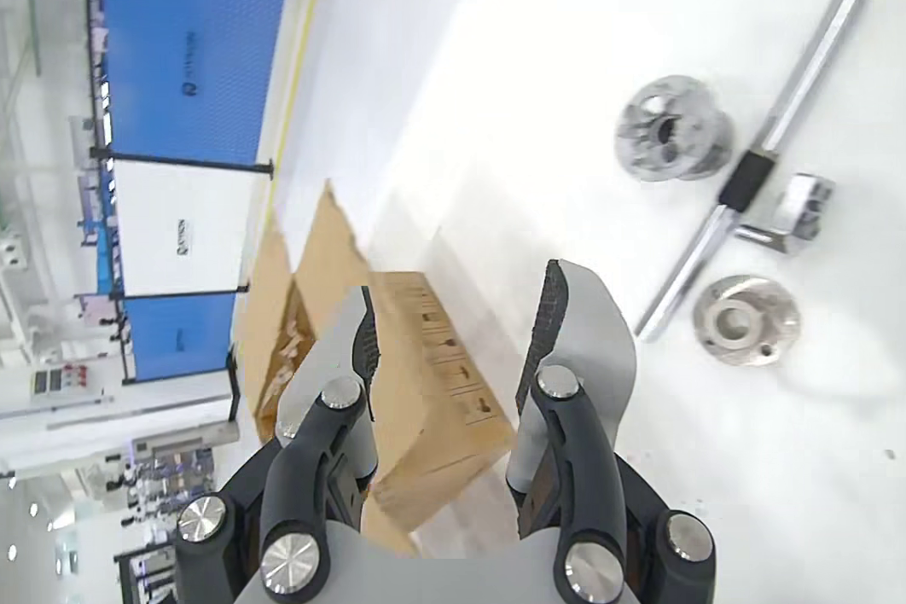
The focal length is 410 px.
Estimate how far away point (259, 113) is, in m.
2.851
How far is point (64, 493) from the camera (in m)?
5.053
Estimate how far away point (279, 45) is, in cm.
267.0
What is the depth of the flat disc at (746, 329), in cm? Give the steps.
Real size ≈ 5.5 cm
Opposite edges: (746, 275), (746, 365)
Size in pixels = 365 − 275 = 90 px
Depth = focal length × real size / size in pixels = 410 × 5.5 / 90 = 25.1 cm
